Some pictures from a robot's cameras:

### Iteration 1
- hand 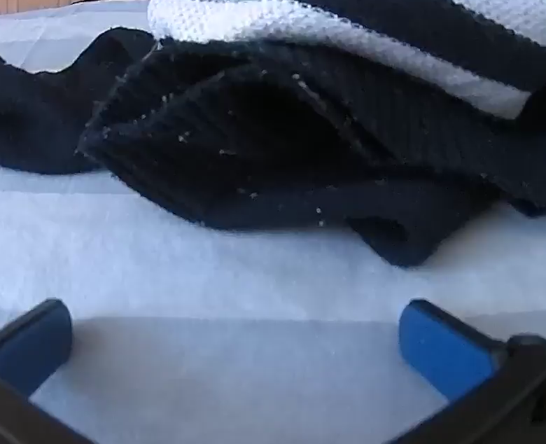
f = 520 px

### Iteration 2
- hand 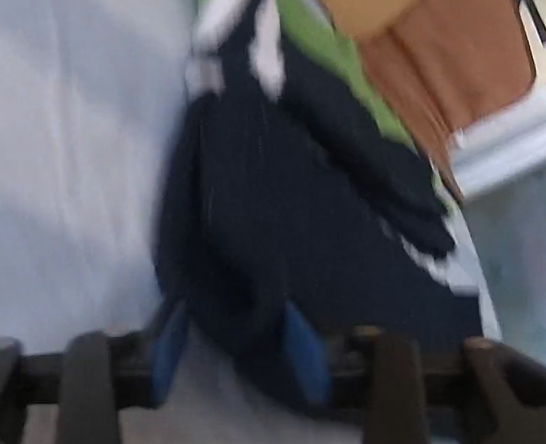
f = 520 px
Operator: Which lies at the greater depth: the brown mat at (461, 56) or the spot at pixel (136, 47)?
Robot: brown mat at (461, 56)
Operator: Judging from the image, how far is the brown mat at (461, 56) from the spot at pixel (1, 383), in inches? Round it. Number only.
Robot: 31
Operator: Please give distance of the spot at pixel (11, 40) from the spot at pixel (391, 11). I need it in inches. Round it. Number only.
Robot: 23
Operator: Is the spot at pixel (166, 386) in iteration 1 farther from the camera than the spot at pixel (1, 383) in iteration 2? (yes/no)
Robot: Yes.
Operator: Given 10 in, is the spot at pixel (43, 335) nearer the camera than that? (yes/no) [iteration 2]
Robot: Yes.
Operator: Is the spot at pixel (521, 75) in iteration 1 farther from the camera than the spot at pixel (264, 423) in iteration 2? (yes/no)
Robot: No.
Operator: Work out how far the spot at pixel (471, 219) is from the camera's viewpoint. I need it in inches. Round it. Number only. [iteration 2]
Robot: 34
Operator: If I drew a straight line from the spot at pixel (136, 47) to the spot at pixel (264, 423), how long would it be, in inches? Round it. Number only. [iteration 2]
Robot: 7
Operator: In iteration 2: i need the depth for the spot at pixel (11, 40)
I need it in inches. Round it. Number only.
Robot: 6
